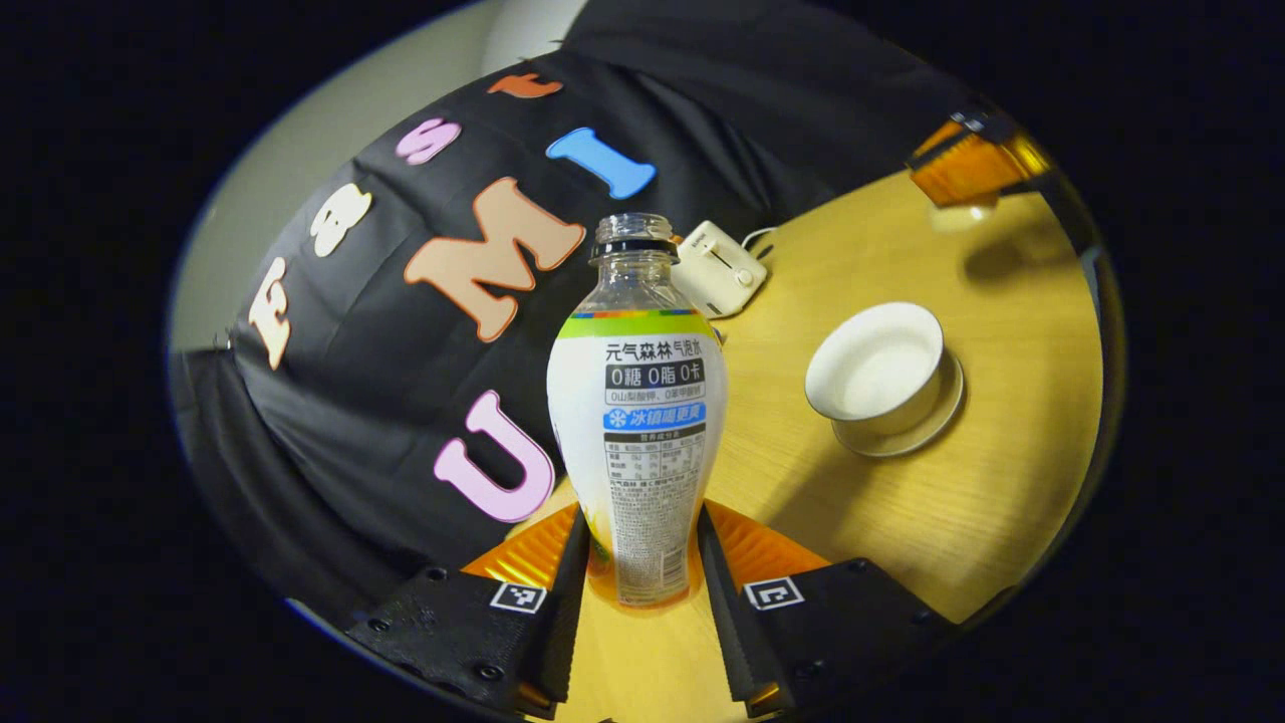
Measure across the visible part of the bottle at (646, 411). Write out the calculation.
Physical size ≈ 5.1 cm
Opposite edges: (550, 411), (725, 411)
Apparent size = 725 − 550 = 175 px
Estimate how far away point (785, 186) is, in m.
0.830
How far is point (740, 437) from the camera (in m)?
0.292
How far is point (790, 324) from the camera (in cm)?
37.7
